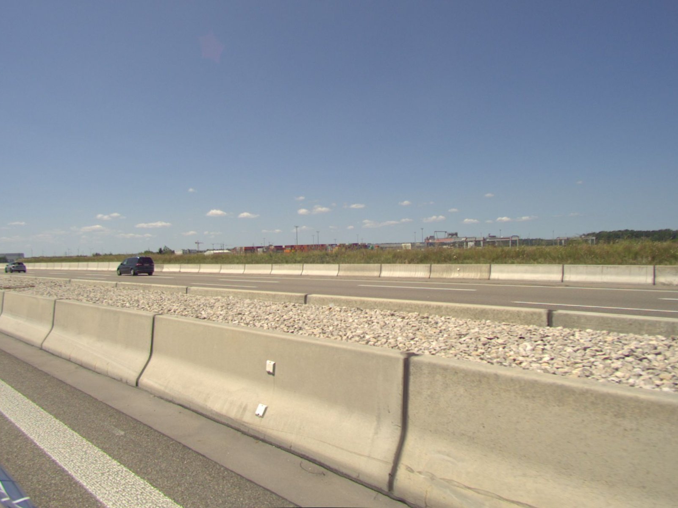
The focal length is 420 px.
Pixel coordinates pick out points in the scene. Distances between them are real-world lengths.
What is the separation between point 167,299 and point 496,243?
75.6 feet

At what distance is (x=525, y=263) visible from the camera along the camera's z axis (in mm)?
24785

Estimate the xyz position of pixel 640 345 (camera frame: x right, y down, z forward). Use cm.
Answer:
(217, 64, 314)

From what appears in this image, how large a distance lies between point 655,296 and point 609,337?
13.4 meters

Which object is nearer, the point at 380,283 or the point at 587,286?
the point at 587,286

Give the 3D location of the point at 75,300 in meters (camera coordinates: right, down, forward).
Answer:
(-4.81, 0.83, 7.53)

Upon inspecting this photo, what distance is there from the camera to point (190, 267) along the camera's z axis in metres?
41.8

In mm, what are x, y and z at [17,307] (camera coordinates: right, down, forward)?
(-6700, 1092, 8547)

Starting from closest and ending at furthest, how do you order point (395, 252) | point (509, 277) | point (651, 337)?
point (651, 337)
point (509, 277)
point (395, 252)

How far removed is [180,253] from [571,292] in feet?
144

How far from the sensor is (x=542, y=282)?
835 inches

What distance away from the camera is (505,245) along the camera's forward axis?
2616 centimetres

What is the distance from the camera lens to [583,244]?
81.7ft

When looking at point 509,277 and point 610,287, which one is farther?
point 509,277

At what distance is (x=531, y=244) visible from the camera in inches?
1020

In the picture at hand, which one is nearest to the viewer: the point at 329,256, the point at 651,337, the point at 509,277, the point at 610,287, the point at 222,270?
the point at 651,337

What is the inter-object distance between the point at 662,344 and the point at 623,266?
762 inches

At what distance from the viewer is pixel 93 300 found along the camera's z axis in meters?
7.41

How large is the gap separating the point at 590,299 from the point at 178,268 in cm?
3864

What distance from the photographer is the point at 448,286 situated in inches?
792

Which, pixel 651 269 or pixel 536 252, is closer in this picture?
pixel 651 269

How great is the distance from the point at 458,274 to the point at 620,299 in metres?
11.2

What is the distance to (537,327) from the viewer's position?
409 centimetres
